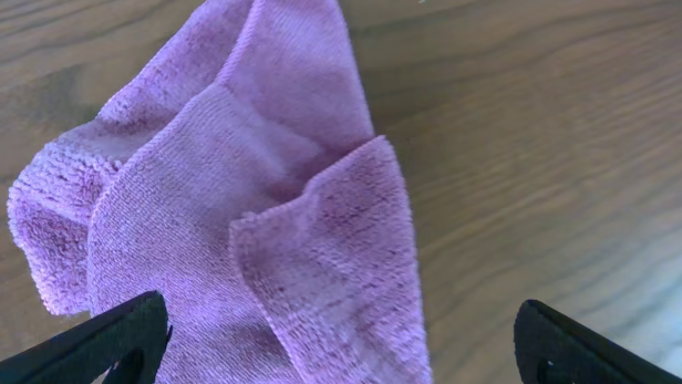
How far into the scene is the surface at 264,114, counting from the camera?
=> The camera is 19.2 cm from the surface at 264,114.
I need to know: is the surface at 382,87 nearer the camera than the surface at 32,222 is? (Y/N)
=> N
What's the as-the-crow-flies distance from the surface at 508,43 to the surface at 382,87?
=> Just about 8.5 cm.
